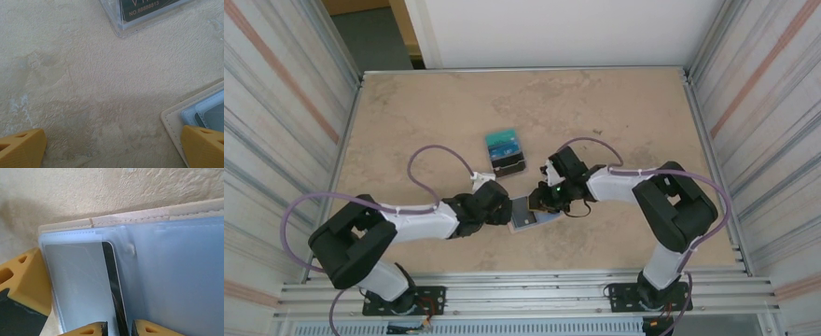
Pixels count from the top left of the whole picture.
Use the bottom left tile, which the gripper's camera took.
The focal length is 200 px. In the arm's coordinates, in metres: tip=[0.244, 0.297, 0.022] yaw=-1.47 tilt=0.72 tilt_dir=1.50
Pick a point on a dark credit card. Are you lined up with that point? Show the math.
Dark credit card: pixel (116, 303)
Going straight down, the gripper lands at: (130, 322)
Error right in the picture ≈ -0.009 m
Error up in the picture ≈ 0.007 m
Picture right, in the arm's axes = (cos(yaw), sin(yaw)) = (cos(-1.47), sin(-1.47)) = (0.101, -0.995)
Picture up, in the arm's axes = (-sin(yaw), cos(yaw)) = (0.995, 0.101)
Move = error right · picture right + error up · picture up = -0.009 · (0.101, -0.995) + 0.007 · (0.995, 0.101) = (0.006, 0.010) m
Target = tip + move = (0.244, 0.297) + (0.006, 0.010) = (0.250, 0.307) m
Length of the move = √(0.006² + 0.010²) = 0.012 m
Lined up (within 0.02 m)? 0.012 < 0.02, so yes
